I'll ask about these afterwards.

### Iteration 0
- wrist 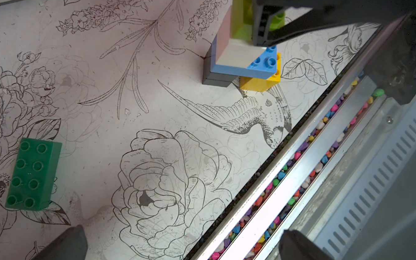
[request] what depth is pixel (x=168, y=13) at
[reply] 0.256 m
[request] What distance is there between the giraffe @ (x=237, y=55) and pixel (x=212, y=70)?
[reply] 0.041 m
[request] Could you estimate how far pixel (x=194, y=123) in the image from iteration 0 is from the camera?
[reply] 0.247 m
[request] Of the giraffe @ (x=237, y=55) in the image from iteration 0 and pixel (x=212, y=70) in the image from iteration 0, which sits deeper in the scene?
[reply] Pixel (x=212, y=70) in the image from iteration 0

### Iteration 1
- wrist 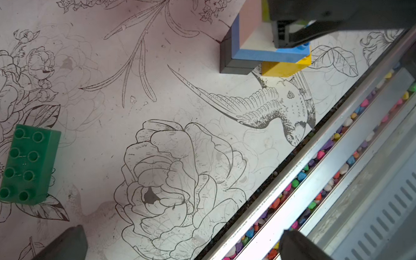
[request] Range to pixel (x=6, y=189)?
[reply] 0.160 m
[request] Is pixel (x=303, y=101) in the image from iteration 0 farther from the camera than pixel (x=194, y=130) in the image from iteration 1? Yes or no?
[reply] Yes
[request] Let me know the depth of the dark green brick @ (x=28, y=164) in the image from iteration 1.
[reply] 0.166 m
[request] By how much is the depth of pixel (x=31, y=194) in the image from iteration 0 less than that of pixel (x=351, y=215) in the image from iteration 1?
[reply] 0.062 m
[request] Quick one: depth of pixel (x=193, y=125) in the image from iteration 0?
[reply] 0.247 m
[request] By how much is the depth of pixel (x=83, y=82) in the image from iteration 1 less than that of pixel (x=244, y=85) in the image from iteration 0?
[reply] 0.060 m
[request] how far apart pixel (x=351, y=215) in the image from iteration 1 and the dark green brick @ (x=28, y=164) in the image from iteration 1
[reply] 0.321 m
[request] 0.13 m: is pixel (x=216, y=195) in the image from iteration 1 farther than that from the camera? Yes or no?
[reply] Yes
